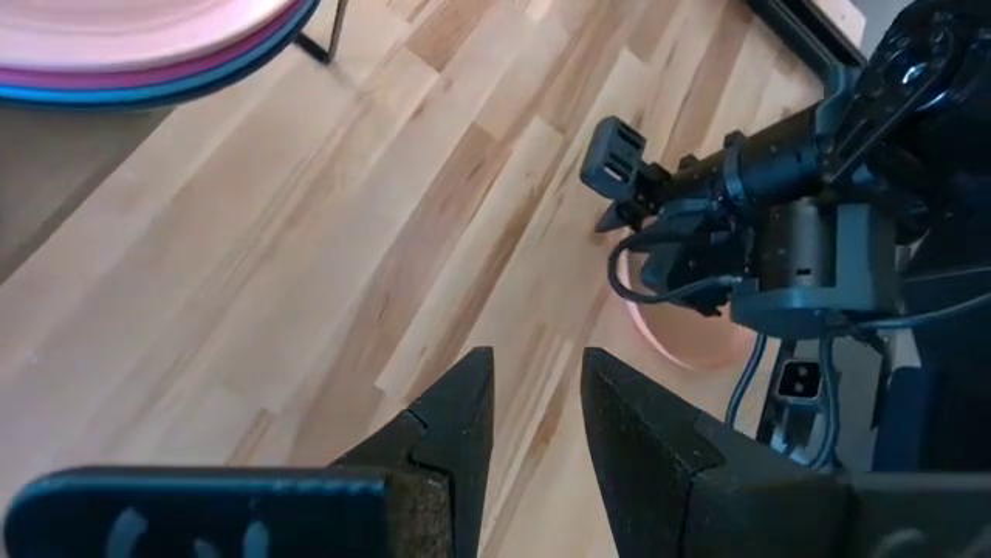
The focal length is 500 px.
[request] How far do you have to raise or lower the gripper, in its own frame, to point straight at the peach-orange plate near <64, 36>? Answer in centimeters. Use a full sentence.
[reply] For the arm to point straight at the peach-orange plate near <64, 36>, its up/down shift in gripper coordinates is 7.5 centimeters up.
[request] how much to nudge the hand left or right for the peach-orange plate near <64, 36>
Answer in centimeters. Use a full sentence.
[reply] Laterally, the peach-orange plate near <64, 36> lies away from the gripper tips by 14.7 centimeters left.
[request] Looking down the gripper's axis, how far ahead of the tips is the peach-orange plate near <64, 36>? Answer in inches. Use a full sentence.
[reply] Along the gripper's pointing direction, the peach-orange plate near <64, 36> lies ahead of the fingertips by 3.0 inches.
